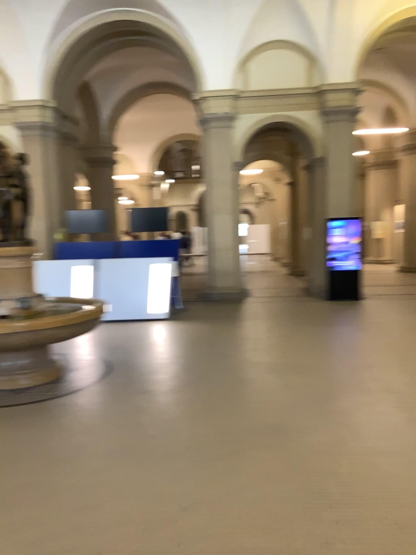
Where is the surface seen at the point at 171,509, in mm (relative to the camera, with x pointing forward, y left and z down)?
(2670, 207, 1369)

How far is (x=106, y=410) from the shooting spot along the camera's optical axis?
418 centimetres

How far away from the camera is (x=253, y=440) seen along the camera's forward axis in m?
3.50

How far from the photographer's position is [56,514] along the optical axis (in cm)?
266

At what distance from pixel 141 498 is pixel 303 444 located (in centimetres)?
127

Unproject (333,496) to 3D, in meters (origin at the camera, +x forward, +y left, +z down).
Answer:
(2.74, -0.75, 1.33)

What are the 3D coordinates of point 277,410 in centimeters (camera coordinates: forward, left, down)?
(408, -62, 122)

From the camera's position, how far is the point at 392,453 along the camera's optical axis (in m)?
3.26

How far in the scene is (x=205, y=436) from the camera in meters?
3.59

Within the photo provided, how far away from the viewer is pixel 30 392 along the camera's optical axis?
4.60 metres

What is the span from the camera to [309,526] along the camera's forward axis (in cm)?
247

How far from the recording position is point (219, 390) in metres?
4.61

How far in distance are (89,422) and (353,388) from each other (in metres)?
2.52

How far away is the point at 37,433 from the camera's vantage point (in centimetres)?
374
